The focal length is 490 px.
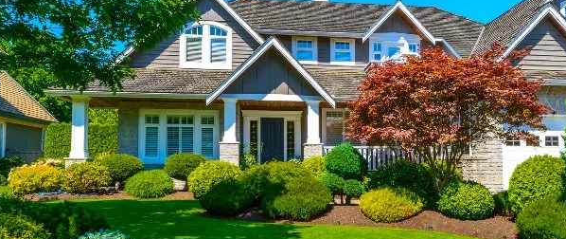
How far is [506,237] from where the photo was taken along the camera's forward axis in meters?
9.93

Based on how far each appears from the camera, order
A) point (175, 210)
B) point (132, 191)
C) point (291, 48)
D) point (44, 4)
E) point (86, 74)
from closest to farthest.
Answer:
point (44, 4)
point (86, 74)
point (175, 210)
point (132, 191)
point (291, 48)

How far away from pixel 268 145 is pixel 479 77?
1073cm

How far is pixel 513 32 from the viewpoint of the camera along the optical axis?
18.2m

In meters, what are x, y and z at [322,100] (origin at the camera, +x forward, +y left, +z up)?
(17.09, -1.40, 0.68)

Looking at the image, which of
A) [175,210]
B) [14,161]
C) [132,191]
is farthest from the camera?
[14,161]

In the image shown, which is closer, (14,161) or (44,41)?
(44,41)

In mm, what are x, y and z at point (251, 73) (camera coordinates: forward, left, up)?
(17242, 1055, 1582)

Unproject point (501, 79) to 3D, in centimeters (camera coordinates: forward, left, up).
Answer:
(1058, -491, 91)

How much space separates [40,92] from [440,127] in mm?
45571

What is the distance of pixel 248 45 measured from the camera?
19.8m

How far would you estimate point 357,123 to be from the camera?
12493mm

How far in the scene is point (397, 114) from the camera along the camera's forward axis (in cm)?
1141

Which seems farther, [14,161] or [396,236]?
[14,161]

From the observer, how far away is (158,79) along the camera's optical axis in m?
18.6

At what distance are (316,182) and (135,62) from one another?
33.0 feet

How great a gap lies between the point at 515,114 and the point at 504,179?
119 inches

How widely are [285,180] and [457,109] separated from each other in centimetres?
491

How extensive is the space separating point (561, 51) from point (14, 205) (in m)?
18.1

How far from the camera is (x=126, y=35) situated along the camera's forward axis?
8.77 metres

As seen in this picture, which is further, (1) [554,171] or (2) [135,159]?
(2) [135,159]

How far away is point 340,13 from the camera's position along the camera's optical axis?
21948 mm

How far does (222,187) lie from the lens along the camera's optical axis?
12957 millimetres
